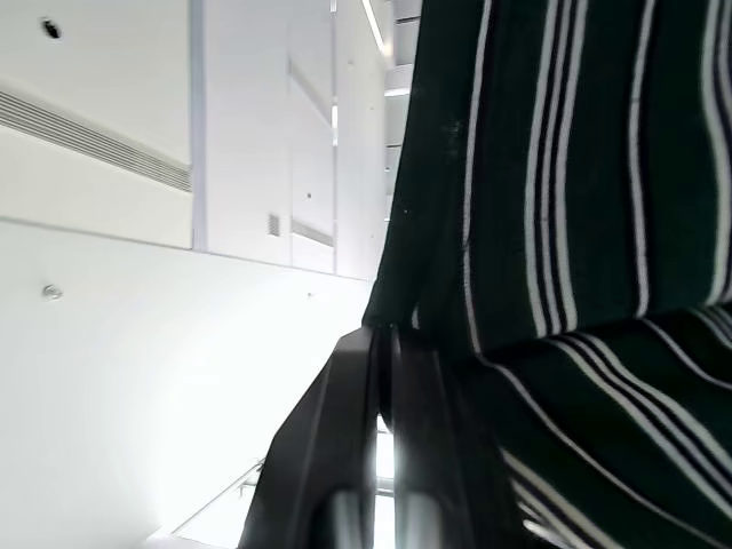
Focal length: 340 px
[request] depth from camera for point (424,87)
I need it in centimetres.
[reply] It's about 9.5 cm away.
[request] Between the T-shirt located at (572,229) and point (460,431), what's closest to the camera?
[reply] That's point (460,431).
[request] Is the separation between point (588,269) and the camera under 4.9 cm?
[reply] no
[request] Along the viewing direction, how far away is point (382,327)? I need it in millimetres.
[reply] 88 mm or so.
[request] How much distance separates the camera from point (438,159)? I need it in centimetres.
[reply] Its depth is about 9.4 cm.
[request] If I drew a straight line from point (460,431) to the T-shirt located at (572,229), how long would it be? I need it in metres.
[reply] Estimated: 0.065 m.
